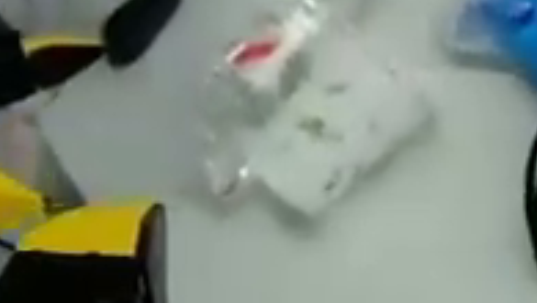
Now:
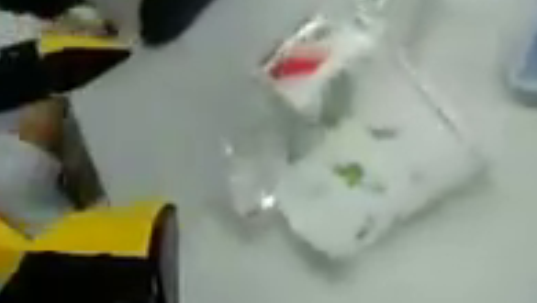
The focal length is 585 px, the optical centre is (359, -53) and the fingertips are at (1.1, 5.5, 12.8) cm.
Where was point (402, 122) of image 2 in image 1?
[353, 76]
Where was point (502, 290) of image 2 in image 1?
[462, 227]
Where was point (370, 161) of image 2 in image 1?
[329, 114]
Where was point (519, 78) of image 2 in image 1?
[453, 41]
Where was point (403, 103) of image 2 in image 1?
[353, 60]
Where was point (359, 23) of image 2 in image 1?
[307, 9]
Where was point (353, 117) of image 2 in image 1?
[310, 80]
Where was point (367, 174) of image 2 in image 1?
[327, 126]
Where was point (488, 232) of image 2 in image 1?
[441, 179]
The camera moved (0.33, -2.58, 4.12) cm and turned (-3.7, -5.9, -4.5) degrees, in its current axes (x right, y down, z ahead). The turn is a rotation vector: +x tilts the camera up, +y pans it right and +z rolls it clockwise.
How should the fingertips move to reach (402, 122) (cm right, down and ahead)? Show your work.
In image 1: (353, 76)
Lens distortion: small
With the camera's turn undone = (353, 76) rotated by (3.7, 5.9, 4.5) degrees = (404, 39)
Shift in y = 39 − 122 = -83 px
Pixels from centre = 39 − (-53) = 92 px
Depth = (focal length × move down − pixels from centre × move ahead) / shift = (585 × (-2.58) − 92 × 4.12) / (-83) = (-1509.3 − 379.04) / (-83) = -1888.34 / (-83) = 22.8 cm
Right of the camera ≈ 1.8 cm
Down from the camera ≈ 7.0 cm
Offset = (right, down, depth) − fingertips = (1.8, 7.0, 22.8) − (1.1, 5.5, 12.8) = (0.7, 1.5, 10.0) cm
Would the fingertips close on that exact spot? no
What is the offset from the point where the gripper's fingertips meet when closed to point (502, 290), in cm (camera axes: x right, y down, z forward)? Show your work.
In image 1: (462, 227)
Lens distortion: too large to triangulate
Depth by eye ≈ 19.8 cm
Right of the camera ≈ 5.7 cm
Down from the camera ≈ 13.6 cm
Offset = (right, down, depth) − fingertips = (5.7, 13.6, 19.8) − (1.1, 5.5, 12.8) = (4.6, 8.1, 7.0) cm
Would the fingertips close on that exact spot? no
